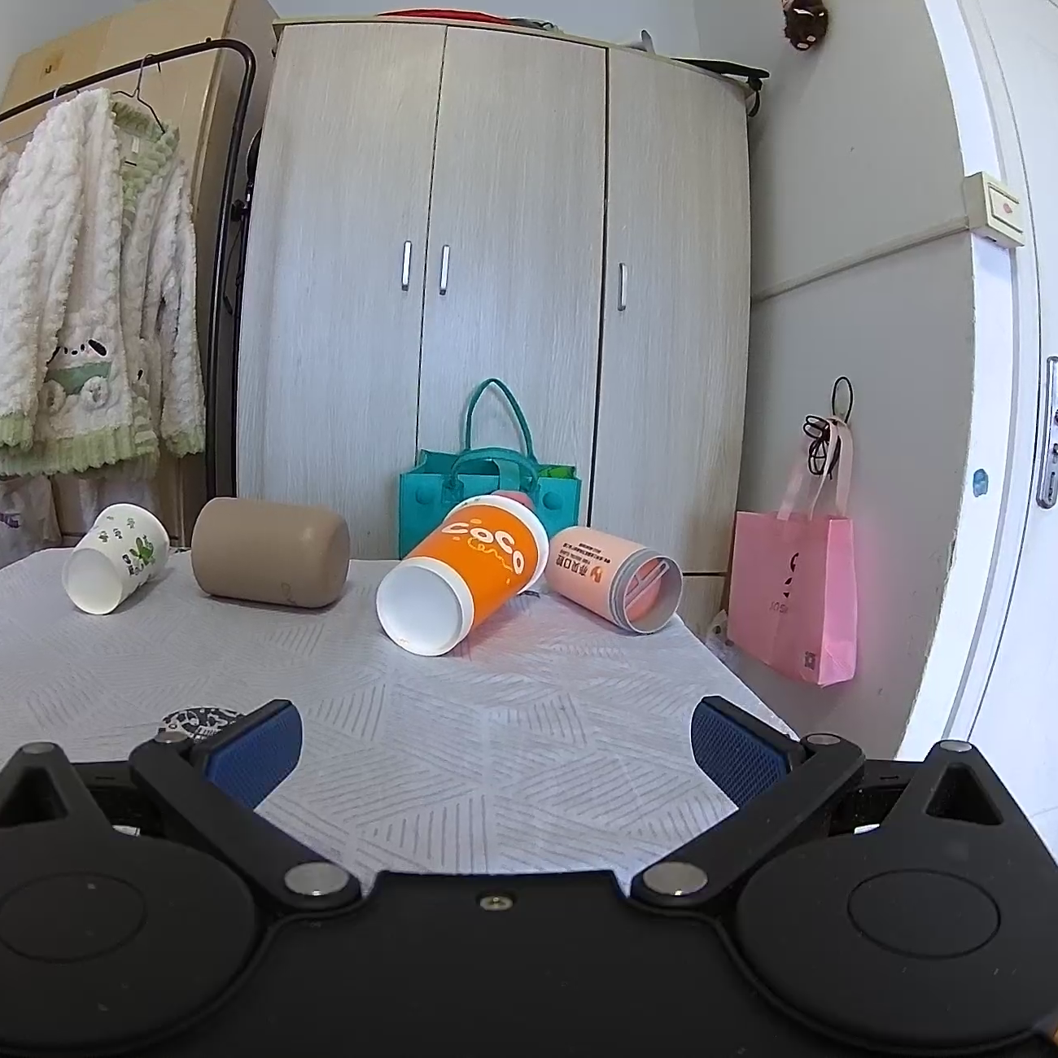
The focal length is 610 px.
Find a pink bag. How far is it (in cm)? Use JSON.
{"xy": [793, 595], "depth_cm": 89.9}
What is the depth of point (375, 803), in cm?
21.7
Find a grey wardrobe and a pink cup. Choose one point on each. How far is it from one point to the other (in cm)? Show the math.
Grey wardrobe: pixel (504, 286), depth: about 105.9 cm
Pink cup: pixel (614, 576), depth: about 41.0 cm
Offset across the image: about 54.1 cm
Depth offset = 105.9 - 41.0 = 64.9 cm
Straight-line distance = sqrt(offset across the image^2 + depth offset^2) = sqrt(54.1^2 + 64.9^2) = 84.5 cm
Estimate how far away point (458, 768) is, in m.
0.25
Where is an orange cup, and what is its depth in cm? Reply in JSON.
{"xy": [463, 574], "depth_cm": 35.7}
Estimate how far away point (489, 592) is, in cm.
37.7
